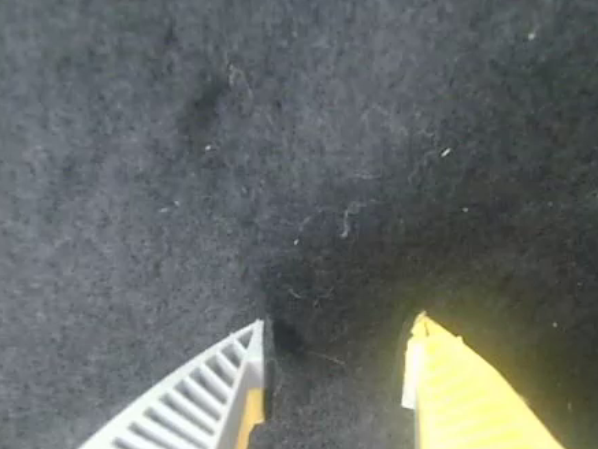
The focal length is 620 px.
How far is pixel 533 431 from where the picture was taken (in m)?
0.09

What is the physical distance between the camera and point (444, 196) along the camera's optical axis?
0.11 metres

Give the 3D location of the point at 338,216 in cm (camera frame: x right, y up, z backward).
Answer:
(0.7, 0.1, -11.6)

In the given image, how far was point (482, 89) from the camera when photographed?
10.8cm

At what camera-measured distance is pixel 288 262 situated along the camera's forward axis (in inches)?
4.69

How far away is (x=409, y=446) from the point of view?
0.13m

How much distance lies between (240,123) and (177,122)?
11mm

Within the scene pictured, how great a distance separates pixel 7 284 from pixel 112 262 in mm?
21

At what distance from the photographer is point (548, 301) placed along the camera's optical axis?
11.8 centimetres

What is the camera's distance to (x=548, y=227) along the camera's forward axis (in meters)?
0.11

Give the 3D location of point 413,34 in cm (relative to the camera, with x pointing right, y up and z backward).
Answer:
(2.0, 3.2, -10.6)

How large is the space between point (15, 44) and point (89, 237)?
3.6 cm

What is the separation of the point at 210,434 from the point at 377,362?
0.04 meters

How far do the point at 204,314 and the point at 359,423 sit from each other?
0.04m

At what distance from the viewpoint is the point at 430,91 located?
0.356 feet

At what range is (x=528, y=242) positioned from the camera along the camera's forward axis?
4.53 inches

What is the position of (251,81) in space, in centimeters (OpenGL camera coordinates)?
(-0.8, 2.5, -11.0)
